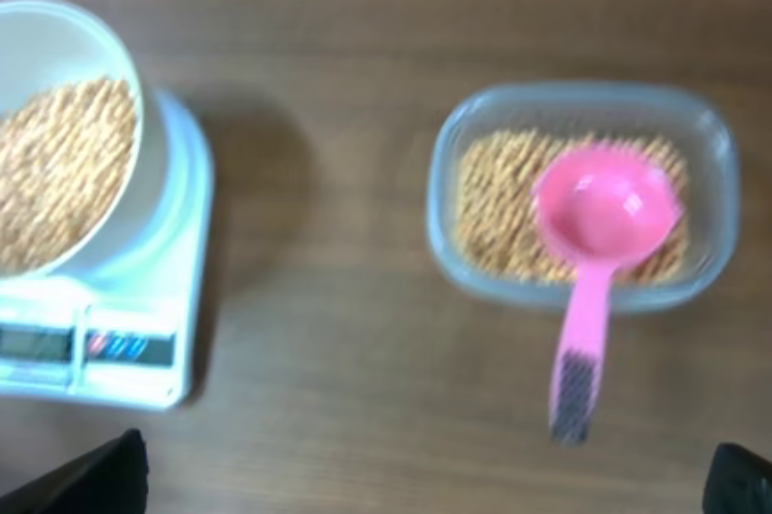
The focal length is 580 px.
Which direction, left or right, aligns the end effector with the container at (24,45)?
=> I'm going with left.
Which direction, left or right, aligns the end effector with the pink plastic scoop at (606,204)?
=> I'm going with right.
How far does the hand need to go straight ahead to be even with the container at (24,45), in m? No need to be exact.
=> Still 0.31 meters.
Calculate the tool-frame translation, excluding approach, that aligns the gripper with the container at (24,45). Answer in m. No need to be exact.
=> Aligning the claw with the container at (24,45) in gripper coordinates takes 0.25 meters to the left and 0.04 meters up.
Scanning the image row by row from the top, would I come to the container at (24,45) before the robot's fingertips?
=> Yes.
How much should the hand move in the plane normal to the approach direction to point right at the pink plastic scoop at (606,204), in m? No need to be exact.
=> Move the gripper 0.10 meters to the right and 0.04 meters down.
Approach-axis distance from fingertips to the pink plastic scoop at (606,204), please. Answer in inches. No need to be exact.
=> About 10 inches along the axis.
